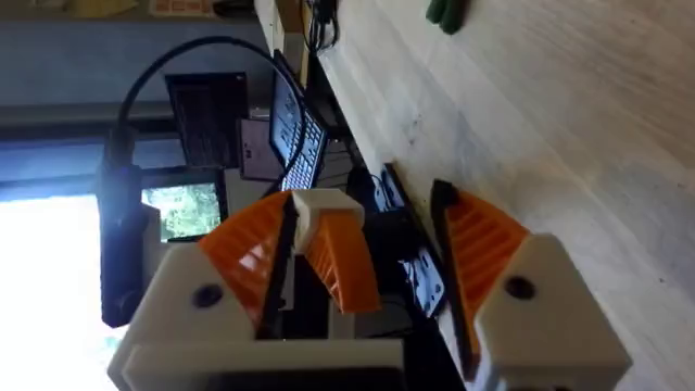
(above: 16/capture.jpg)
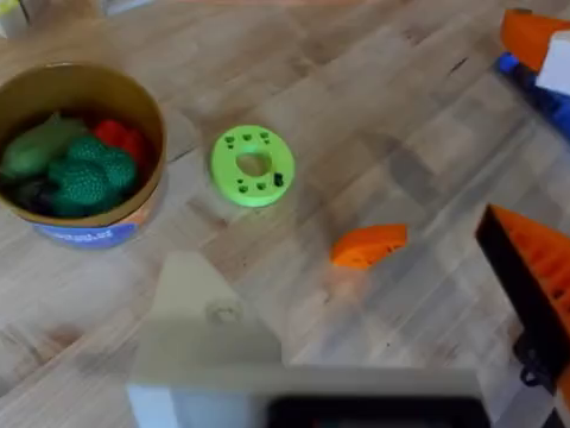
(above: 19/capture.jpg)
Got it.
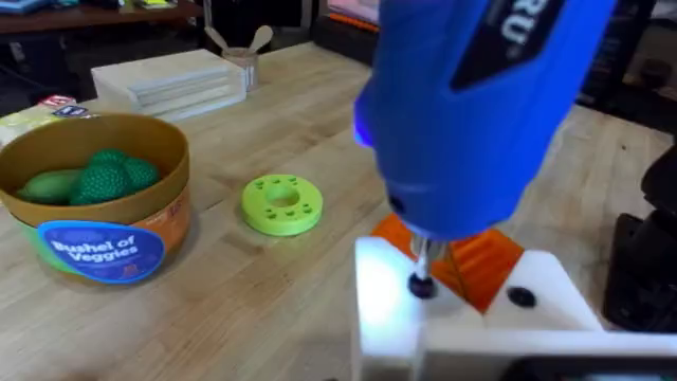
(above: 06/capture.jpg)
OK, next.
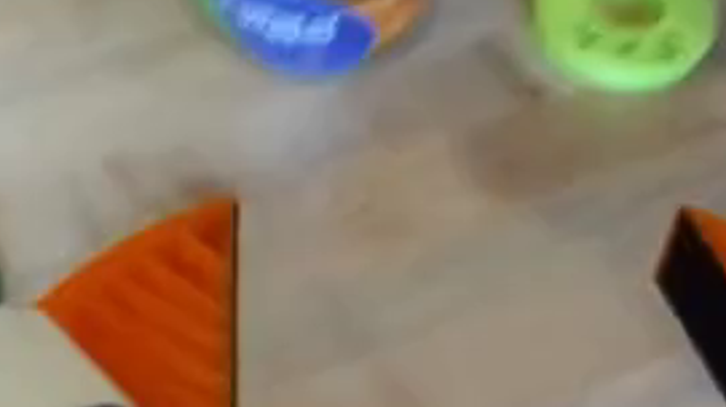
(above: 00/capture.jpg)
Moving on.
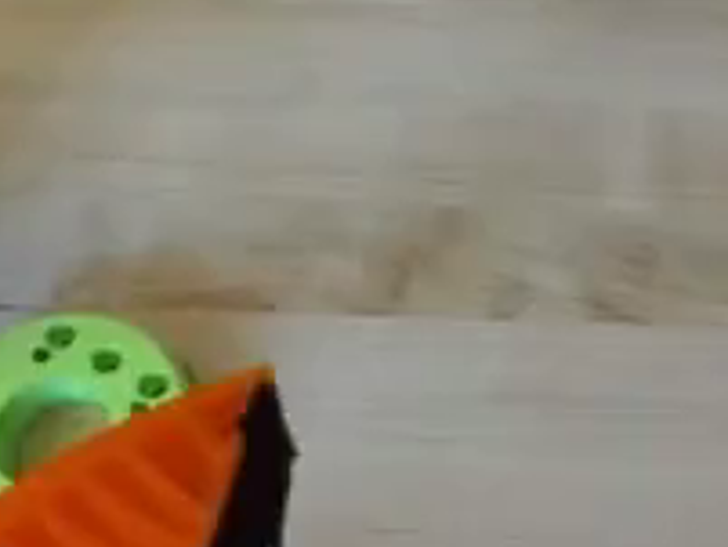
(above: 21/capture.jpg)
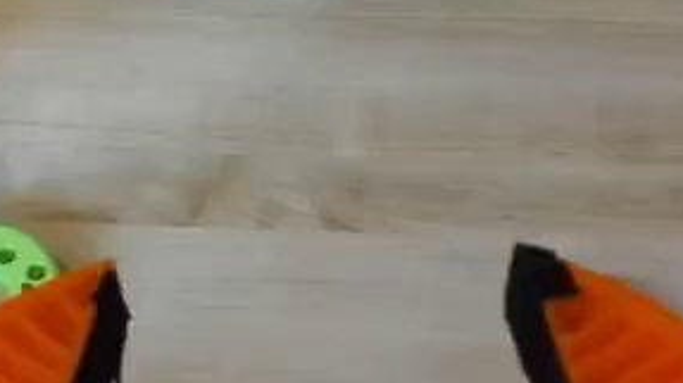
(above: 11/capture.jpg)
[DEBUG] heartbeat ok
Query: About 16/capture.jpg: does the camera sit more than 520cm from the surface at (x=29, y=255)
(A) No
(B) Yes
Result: A
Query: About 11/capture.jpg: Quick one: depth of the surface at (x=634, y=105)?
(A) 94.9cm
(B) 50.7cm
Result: B
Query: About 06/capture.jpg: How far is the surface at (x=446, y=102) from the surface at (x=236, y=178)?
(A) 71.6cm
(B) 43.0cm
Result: B
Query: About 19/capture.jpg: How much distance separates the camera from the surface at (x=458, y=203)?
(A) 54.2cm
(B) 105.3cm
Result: A
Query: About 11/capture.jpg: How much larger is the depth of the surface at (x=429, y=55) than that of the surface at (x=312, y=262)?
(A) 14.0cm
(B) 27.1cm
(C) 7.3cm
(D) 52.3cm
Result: C
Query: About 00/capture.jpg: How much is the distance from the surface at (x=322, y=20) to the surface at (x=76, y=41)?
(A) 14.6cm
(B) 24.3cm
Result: A
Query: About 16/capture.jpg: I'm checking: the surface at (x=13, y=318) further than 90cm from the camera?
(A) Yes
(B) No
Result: A
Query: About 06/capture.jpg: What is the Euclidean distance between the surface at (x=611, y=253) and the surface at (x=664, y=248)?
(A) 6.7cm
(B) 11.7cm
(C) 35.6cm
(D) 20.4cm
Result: A
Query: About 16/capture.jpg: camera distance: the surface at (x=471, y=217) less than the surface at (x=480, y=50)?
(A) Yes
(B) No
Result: A
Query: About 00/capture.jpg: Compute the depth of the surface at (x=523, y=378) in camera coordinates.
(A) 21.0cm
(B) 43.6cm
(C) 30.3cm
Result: B
